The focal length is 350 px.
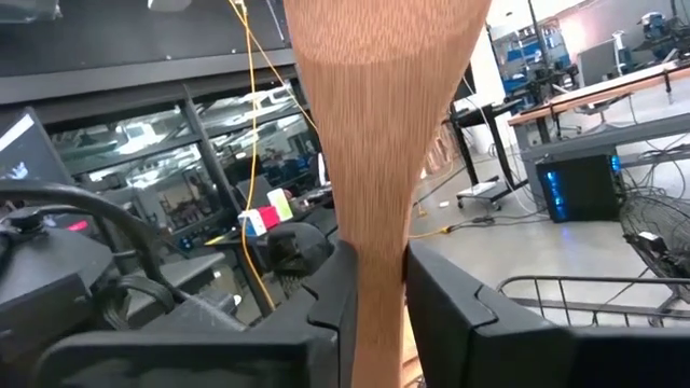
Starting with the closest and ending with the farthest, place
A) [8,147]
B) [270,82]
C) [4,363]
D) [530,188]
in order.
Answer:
[4,363]
[8,147]
[530,188]
[270,82]

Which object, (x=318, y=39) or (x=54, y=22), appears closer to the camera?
(x=318, y=39)

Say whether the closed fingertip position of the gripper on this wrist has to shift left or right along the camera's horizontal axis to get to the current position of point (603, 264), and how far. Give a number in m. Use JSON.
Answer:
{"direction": "right", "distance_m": 1.466}

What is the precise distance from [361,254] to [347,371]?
0.098ft

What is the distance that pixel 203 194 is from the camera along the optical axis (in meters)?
3.756

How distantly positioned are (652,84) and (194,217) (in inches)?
158.20

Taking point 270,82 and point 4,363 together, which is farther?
point 270,82

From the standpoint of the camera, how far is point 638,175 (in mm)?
2576

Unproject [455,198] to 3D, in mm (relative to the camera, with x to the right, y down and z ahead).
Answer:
(1228, 61, 4182)

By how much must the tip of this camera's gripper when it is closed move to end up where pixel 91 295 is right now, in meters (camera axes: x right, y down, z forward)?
(-0.141, 0.032, 0.063)

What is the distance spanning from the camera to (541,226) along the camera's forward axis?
281.4cm

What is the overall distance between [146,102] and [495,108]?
10.898 ft

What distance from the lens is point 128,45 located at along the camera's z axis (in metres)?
3.138

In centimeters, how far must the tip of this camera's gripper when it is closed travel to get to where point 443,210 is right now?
399.5

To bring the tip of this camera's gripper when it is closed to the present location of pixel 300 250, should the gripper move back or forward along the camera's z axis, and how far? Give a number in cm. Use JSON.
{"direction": "forward", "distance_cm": 42.9}

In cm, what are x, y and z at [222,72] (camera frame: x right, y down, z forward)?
(-138.7, -129.3, 373.2)

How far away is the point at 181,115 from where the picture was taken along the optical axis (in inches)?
145.45

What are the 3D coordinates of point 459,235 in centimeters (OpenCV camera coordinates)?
(99.1, 38.6, 323.8)

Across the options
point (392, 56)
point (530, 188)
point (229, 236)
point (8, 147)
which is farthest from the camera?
point (530, 188)

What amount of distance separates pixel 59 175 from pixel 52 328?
905 mm

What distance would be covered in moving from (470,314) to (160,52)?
13.102 ft

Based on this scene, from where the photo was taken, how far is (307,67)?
86 mm

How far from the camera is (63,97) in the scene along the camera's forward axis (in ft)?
9.416

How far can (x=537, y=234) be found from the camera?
8.939 ft

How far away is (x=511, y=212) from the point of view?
328.8 centimetres

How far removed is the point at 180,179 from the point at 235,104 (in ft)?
3.454

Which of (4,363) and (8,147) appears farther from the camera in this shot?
(8,147)
